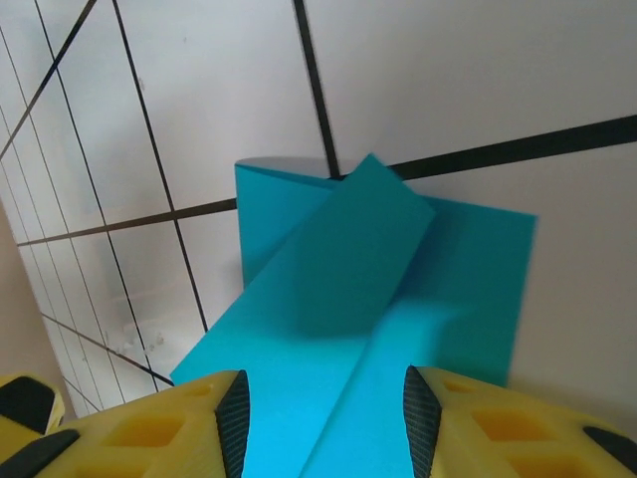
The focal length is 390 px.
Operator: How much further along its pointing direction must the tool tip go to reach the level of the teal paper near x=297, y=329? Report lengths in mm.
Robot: 13
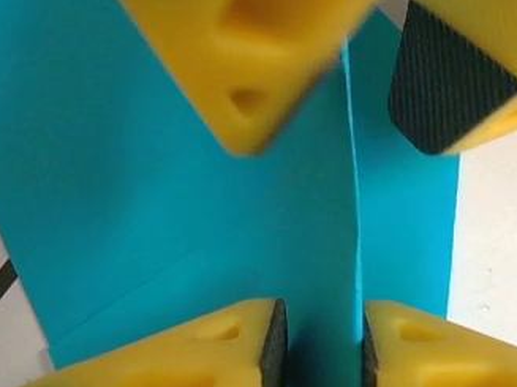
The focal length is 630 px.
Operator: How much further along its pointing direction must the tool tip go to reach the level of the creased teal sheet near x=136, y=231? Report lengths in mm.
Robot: 26
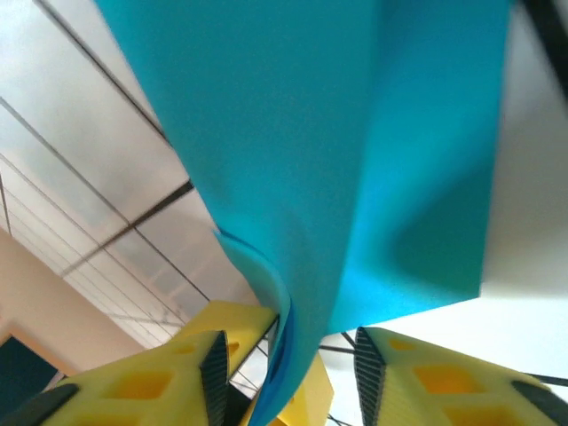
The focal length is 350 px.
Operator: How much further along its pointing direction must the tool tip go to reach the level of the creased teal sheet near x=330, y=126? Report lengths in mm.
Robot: 10
